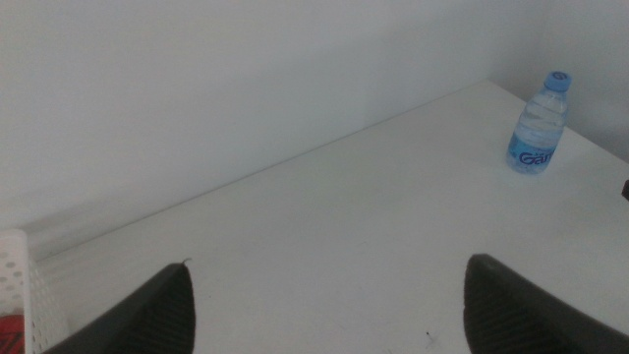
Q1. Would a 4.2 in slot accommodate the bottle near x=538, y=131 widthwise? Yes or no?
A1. yes

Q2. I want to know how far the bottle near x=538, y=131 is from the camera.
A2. Around 64.6 cm.

